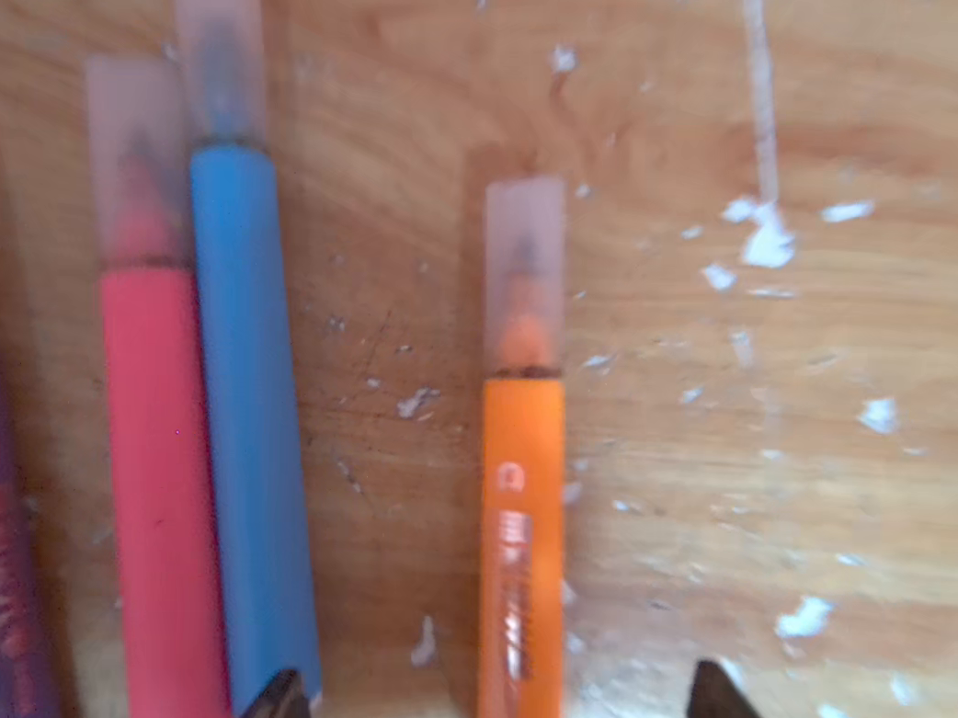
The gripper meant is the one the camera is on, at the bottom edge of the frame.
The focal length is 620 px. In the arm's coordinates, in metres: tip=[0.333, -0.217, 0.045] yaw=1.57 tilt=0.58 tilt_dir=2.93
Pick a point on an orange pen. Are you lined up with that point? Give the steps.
Orange pen: at (521, 542)
Where the gripper would land: (458, 634)
Offset right in the picture ≈ 0.010 m
Offset up in the picture ≈ 0.019 m
Picture right, in the arm's axes = (cos(yaw), sin(yaw)) = (cos(1.57), sin(1.57)) = (0.001, 1.000)
Picture up, in the arm's axes = (-sin(yaw), cos(yaw)) = (-1.000, 0.001)
Move = offset right × picture right + offset up × picture up = 0.010 × (0.001, 1.000) + 0.019 × (-1.000, 0.001) = (-0.019, 0.010) m
Goal = tip + move = (0.333, -0.217) + (-0.019, 0.010) = (0.314, -0.207) m
Distance to move = √((-0.019)² + 0.010²) = 0.021 m
Lined up (within 0.02 m)? 0.021 ≥ 0.02, so no
